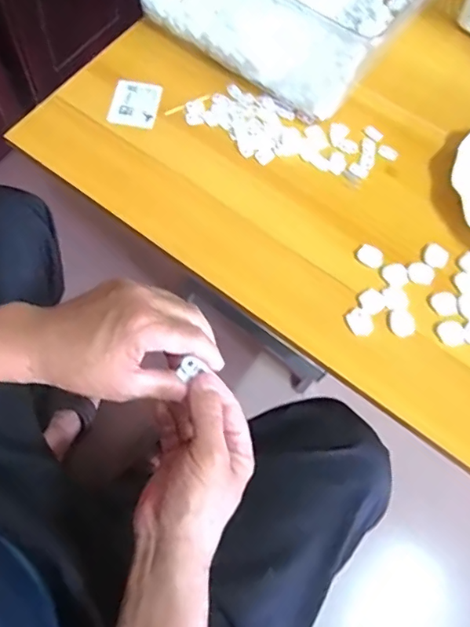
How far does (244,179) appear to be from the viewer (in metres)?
0.512

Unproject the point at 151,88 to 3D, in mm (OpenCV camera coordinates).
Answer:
(-93, -251, 536)

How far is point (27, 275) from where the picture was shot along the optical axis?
54.3cm

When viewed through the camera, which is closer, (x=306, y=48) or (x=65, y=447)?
(x=306, y=48)

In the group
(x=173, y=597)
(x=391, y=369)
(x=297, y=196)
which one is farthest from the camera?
(x=297, y=196)

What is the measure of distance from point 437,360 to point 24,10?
83.2 cm

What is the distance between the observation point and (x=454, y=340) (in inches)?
18.65

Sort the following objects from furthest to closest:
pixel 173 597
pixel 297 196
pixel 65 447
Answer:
pixel 65 447, pixel 297 196, pixel 173 597

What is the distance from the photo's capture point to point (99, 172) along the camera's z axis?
500 mm

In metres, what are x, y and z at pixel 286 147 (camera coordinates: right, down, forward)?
(0.054, -0.175, 0.524)

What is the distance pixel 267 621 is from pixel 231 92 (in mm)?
490

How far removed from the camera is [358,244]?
1.627 ft

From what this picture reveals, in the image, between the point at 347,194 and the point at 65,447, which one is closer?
the point at 347,194

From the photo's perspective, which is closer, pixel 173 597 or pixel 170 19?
pixel 173 597

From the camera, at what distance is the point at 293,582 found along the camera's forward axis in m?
0.448

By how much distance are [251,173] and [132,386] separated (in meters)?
0.258

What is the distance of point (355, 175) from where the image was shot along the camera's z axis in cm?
52.3

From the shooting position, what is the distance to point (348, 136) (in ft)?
1.761

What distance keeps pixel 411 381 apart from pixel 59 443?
0.542m

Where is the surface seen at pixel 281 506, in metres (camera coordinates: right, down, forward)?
(0.038, 0.161, 0.465)

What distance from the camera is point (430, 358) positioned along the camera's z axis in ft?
1.532

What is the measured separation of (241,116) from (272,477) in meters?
0.358

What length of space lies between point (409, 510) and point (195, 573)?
0.901 m
